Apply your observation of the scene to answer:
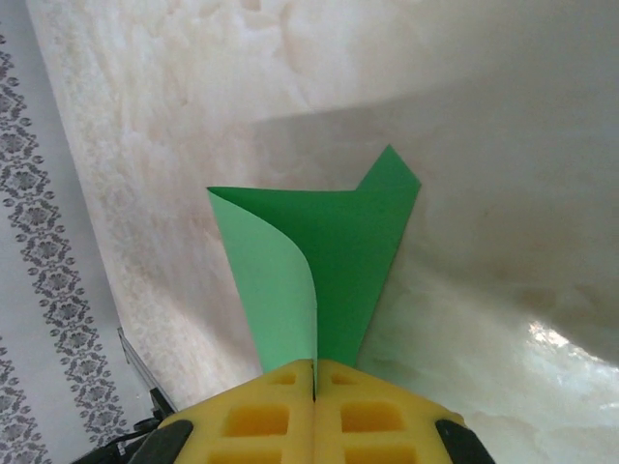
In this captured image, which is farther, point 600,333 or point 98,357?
point 98,357

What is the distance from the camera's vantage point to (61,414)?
0.69m

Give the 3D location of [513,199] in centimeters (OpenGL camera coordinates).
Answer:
(4.7, 0.8, -8.8)

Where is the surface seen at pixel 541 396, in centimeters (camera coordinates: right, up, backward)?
(5.9, -4.1, -9.5)

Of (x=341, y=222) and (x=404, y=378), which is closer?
(x=341, y=222)

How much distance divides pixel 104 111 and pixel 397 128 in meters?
0.34

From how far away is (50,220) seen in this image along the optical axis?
632 millimetres

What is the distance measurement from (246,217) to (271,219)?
0.047ft

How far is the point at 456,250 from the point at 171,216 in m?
0.23

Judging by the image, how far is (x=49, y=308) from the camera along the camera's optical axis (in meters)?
0.65

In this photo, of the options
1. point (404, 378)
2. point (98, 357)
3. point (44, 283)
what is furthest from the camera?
point (98, 357)

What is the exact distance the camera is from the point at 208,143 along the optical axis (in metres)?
0.20

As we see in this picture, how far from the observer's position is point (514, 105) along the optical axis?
82 mm

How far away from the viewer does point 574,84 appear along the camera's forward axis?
72 mm

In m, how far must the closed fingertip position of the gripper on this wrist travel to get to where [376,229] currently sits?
0.04

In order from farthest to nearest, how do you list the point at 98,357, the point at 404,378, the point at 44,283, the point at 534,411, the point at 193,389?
the point at 98,357, the point at 44,283, the point at 193,389, the point at 404,378, the point at 534,411

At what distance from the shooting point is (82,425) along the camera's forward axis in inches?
28.24

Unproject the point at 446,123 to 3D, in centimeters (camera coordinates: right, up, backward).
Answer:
(3.4, 2.8, -9.5)

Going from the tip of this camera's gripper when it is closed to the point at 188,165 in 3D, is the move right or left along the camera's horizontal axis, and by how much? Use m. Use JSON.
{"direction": "left", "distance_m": 0.075}

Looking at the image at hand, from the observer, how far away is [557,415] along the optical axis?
3.68 inches

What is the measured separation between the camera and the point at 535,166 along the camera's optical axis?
0.08 metres

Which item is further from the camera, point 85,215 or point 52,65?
point 85,215

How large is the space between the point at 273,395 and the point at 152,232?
30.2 cm

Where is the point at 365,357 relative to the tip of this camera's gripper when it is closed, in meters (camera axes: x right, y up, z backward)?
(0.021, -0.012, -0.055)

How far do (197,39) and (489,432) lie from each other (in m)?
0.20

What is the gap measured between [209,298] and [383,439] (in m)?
0.23

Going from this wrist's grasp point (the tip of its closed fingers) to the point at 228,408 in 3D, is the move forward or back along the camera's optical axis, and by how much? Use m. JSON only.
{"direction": "back", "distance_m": 0.024}
